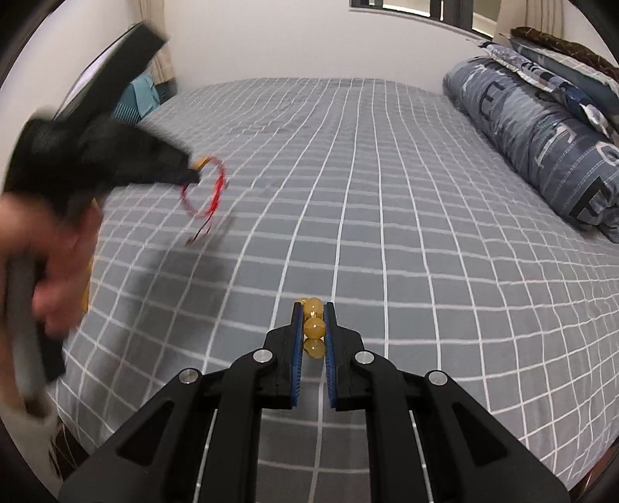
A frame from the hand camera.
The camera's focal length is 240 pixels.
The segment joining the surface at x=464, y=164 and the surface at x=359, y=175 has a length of thirty centimetres.
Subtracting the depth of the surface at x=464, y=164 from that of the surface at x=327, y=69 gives forty-one centimetres.
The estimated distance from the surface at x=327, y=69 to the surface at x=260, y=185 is ninety-one centimetres.
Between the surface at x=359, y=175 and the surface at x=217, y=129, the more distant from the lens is the surface at x=217, y=129.
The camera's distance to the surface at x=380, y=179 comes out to thirty-seven centimetres.
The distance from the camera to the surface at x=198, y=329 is nineteen centimetres.
